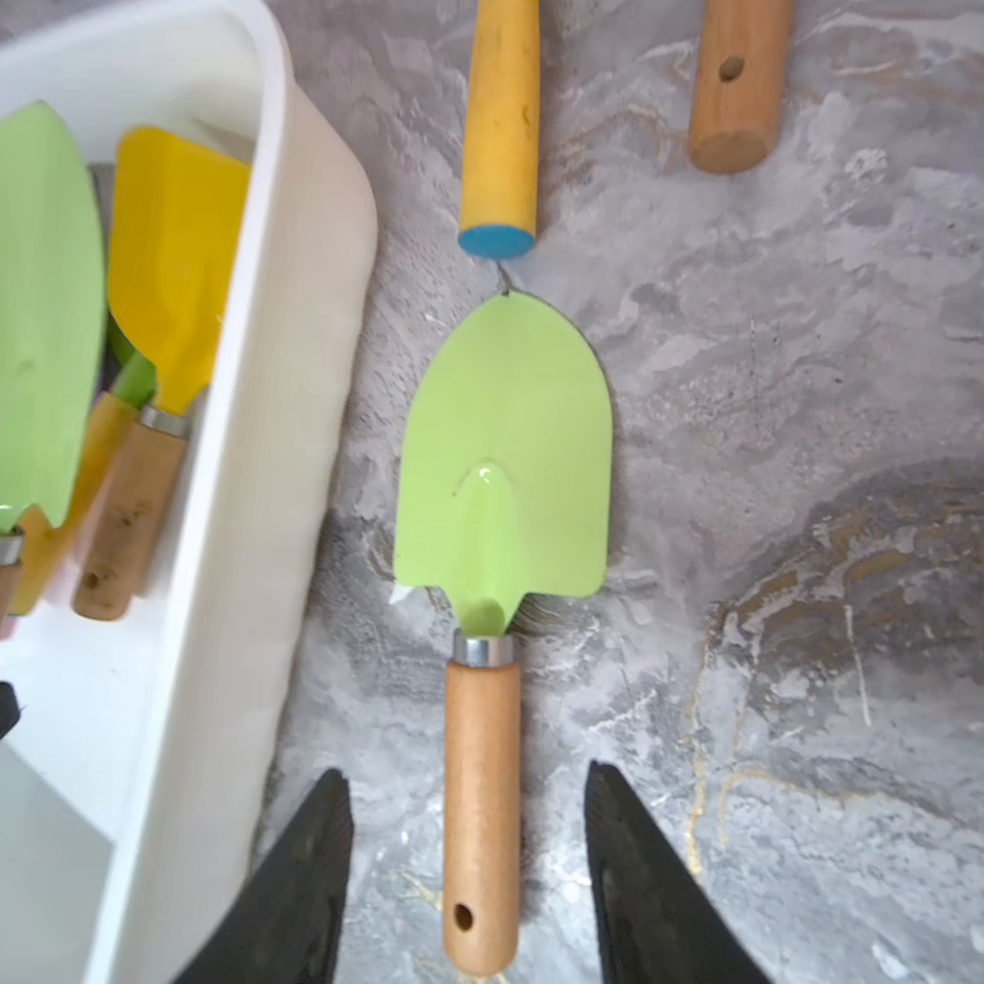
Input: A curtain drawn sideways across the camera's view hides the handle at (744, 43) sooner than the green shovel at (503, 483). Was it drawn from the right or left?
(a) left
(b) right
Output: b
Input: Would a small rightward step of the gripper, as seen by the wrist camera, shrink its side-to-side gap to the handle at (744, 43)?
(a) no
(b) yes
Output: b
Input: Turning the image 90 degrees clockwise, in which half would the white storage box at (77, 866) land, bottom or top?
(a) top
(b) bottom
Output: a
